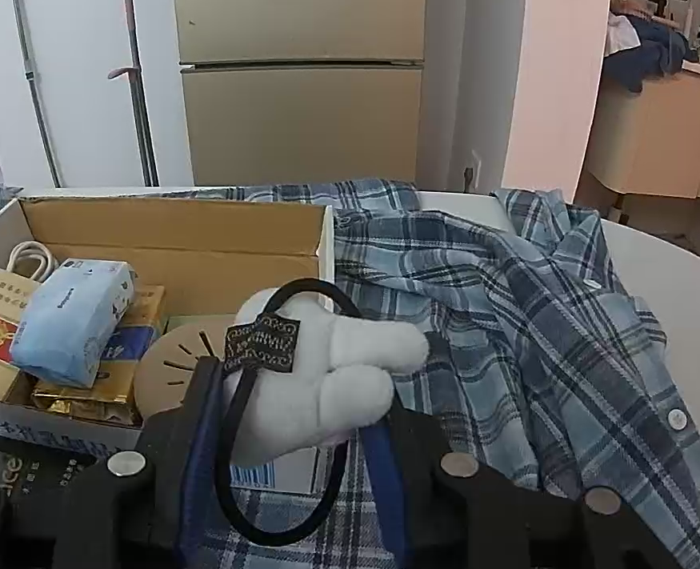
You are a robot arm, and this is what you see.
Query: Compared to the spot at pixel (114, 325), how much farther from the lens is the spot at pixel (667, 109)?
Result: 870 mm
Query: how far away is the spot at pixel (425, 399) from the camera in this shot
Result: 244 mm
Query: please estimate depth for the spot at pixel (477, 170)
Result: 1409 mm
